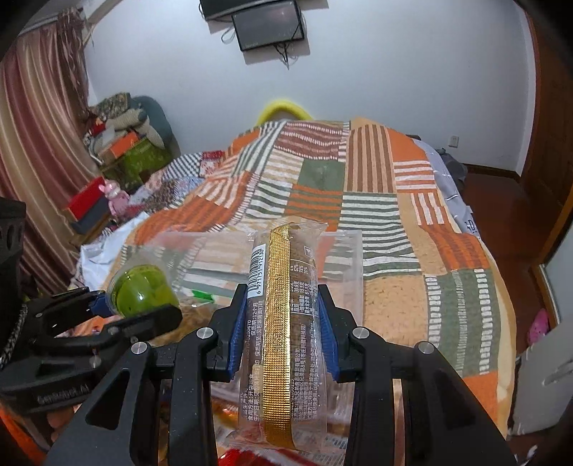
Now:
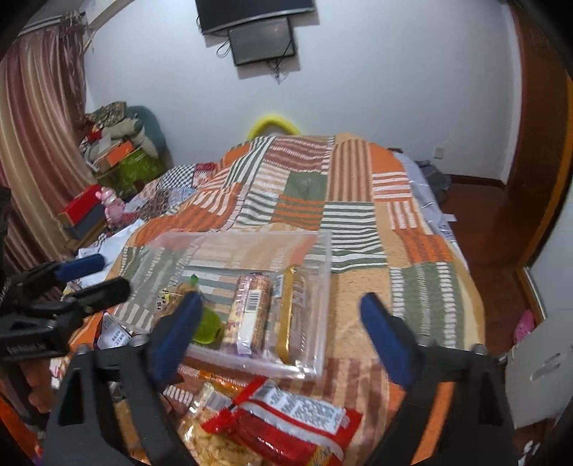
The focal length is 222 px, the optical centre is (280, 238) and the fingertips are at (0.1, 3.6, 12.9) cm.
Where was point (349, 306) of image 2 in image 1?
[380, 322]
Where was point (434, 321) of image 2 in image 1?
[471, 339]
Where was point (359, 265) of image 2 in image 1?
[390, 271]
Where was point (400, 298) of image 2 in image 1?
[437, 313]
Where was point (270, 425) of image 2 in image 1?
out of view
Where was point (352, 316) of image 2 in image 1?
[383, 334]
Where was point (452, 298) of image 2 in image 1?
[490, 312]
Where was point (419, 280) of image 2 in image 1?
[457, 291]
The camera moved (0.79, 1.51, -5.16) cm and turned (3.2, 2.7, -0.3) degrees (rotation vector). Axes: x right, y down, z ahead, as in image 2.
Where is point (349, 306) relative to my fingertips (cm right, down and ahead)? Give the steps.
Match in image 1: (380, 322)
Lens distortion: too large to triangulate
Depth by eye ≈ 24.8 cm
Right of the camera ≈ 8.3 cm
Down from the camera ≈ 8.1 cm
From the fingertips = (right, down, depth) - fingertips = (8.3, 8.1, 24.8) - (0.1, 3.6, 12.9) = (8.2, 4.5, 11.9) cm
Between the fingers? no
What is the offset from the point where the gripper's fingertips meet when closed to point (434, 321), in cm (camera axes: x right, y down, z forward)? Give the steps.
Match in image 1: (471, 339)
Lens distortion: too large to triangulate
Depth by eye ≈ 20.0 cm
Right of the camera ≈ 18.1 cm
Down from the camera ≈ 9.8 cm
From the fingertips = (right, down, depth) - fingertips = (18.1, 9.8, 20.0) - (0.1, 3.6, 12.9) = (18.0, 6.2, 7.1) cm
Between the fingers? no
